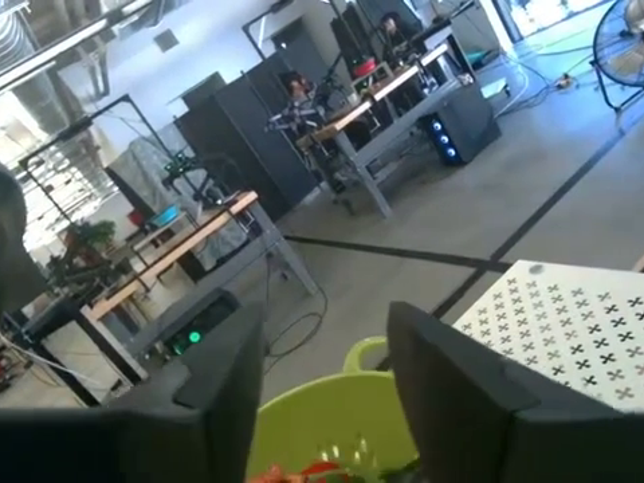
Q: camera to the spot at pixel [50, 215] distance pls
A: It's 386.3 cm away.
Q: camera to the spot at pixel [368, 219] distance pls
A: It's 402.2 cm away.
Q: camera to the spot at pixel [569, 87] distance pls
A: It's 384.6 cm away.
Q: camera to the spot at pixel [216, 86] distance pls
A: It's 451.6 cm away.
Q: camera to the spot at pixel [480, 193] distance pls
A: It's 308.6 cm away.
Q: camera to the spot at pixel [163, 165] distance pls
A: It's 358.5 cm away.
